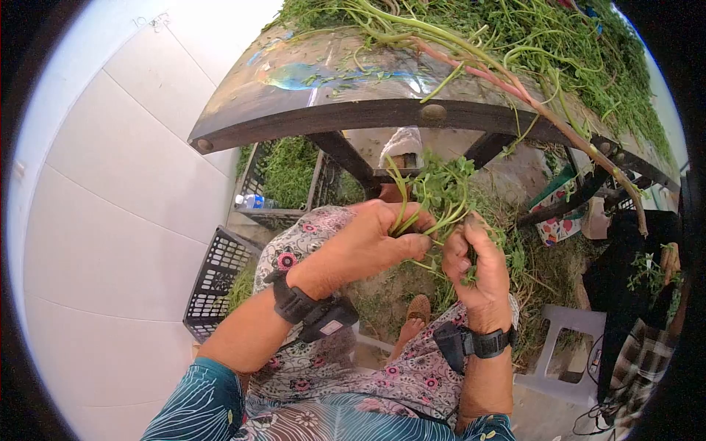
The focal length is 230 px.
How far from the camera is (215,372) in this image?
7.02 inches

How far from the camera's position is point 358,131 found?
3.613 feet

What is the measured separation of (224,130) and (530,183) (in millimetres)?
1255

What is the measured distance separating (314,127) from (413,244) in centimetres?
18.6

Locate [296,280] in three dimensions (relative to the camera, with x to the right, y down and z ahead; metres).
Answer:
(-0.051, 0.048, 0.200)

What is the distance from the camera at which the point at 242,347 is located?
0.654ft

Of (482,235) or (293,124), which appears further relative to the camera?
(293,124)

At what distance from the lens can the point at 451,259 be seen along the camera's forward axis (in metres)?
0.23

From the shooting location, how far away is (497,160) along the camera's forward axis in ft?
2.94

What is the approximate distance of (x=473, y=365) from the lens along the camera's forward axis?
8.73 inches

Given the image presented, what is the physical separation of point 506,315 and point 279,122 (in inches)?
14.17

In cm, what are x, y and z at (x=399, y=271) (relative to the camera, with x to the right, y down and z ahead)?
(19.0, 17.8, 88.2)

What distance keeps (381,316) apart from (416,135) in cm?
67.0

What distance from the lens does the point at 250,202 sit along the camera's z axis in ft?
2.77

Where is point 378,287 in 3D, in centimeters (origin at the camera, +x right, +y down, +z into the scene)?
(10.7, 24.1, 88.3)

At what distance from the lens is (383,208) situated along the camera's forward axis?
8.23 inches

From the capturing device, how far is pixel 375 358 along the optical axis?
31.37 inches

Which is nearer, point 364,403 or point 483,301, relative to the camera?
point 483,301

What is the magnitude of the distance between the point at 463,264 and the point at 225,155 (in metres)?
1.30

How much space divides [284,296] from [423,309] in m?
0.72
